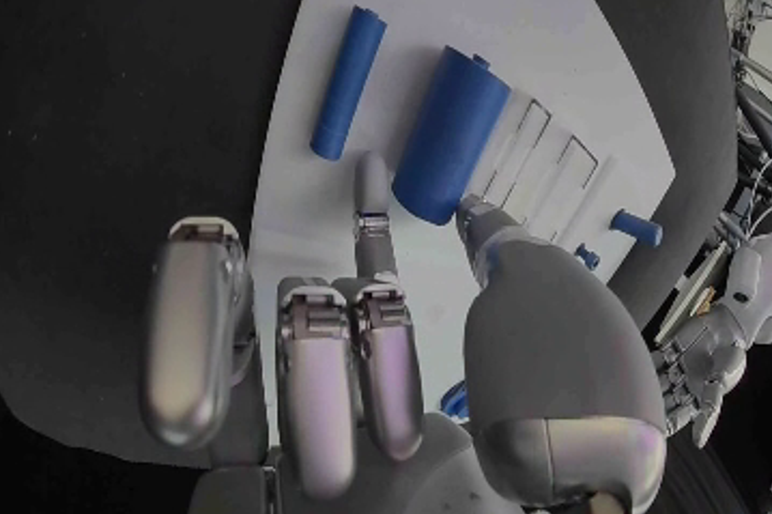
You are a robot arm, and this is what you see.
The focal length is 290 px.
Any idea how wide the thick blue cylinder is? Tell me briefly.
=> Probably around 0.029 m.
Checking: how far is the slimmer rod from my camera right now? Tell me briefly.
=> About 0.101 m from the camera.
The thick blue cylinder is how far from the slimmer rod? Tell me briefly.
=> Roughly 0.043 m.
